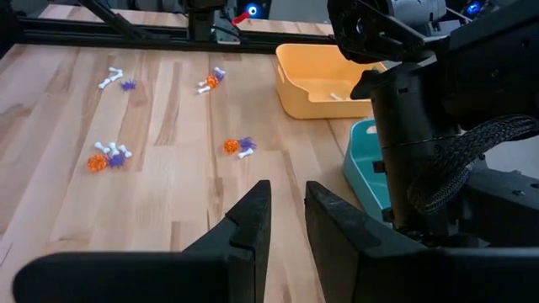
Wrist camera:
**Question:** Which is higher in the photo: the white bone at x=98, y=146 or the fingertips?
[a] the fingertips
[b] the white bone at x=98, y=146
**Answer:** [b] the white bone at x=98, y=146

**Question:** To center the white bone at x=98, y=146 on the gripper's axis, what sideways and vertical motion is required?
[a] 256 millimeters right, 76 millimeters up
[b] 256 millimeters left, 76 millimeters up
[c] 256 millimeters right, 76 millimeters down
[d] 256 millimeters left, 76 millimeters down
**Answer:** [d] 256 millimeters left, 76 millimeters down

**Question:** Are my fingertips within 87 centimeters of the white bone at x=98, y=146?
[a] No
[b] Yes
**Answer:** [b] Yes

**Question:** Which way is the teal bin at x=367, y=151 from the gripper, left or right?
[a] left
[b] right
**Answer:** [b] right

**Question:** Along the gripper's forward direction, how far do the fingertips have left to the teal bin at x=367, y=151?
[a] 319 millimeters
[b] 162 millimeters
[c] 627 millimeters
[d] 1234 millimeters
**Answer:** [a] 319 millimeters

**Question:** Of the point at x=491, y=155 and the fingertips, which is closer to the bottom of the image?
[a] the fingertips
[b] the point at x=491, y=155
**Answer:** [a] the fingertips

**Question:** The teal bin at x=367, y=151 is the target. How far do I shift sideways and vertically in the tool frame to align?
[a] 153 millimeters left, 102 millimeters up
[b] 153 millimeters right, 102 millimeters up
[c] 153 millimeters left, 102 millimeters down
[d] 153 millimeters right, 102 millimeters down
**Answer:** [d] 153 millimeters right, 102 millimeters down

